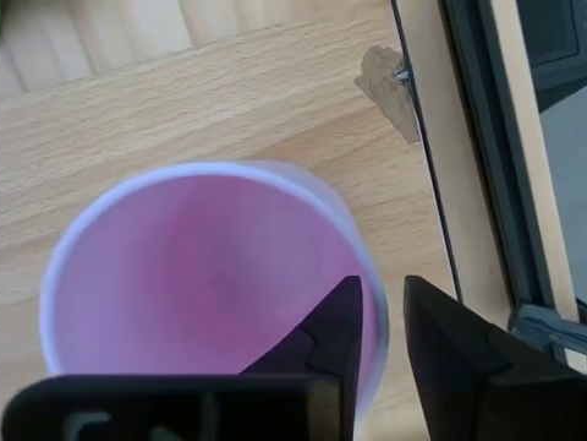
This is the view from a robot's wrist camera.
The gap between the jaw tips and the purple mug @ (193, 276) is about 87 millimetres.
